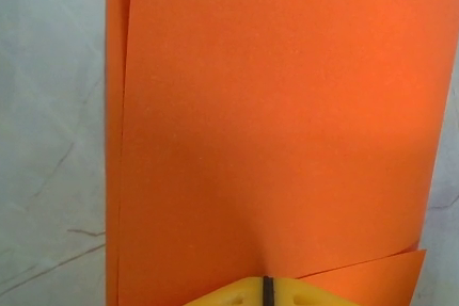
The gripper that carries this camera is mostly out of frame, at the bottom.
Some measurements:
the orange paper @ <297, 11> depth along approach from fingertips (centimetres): 1.9
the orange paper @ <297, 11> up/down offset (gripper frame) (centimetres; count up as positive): 5.9
